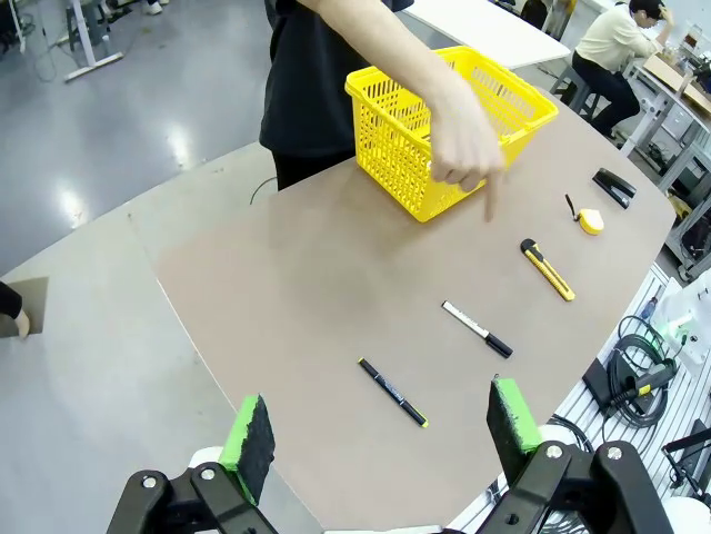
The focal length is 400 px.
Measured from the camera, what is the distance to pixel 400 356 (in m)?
0.579

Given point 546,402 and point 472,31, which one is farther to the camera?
point 472,31

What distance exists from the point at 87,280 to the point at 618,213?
194.1cm

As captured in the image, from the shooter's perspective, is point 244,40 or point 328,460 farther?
point 244,40

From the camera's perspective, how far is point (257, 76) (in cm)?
244.8

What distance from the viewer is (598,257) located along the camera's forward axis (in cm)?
73.7

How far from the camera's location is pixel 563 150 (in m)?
0.910

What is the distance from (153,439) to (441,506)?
1.156 meters

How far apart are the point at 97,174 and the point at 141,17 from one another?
2.206m

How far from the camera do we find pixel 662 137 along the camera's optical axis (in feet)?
8.670

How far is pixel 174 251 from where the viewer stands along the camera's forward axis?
621 millimetres

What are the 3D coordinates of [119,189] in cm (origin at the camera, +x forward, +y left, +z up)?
(181.2, 122.0, 42.0)

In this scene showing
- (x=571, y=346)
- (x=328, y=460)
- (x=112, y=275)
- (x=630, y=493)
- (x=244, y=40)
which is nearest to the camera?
(x=630, y=493)

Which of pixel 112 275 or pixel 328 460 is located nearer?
pixel 328 460

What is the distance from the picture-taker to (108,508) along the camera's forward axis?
1058mm

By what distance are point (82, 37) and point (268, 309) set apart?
9.665 ft

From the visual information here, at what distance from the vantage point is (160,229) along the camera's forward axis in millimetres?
1680

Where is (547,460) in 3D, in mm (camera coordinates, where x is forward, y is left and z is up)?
(83, -47, -46)

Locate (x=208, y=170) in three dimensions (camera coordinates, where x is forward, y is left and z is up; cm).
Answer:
(190.9, 74.2, 50.7)

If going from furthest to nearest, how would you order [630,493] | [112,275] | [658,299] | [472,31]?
[112,275], [472,31], [658,299], [630,493]

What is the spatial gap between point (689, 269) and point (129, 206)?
3273 mm

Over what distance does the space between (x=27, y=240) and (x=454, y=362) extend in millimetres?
2105

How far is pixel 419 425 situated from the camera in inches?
20.80
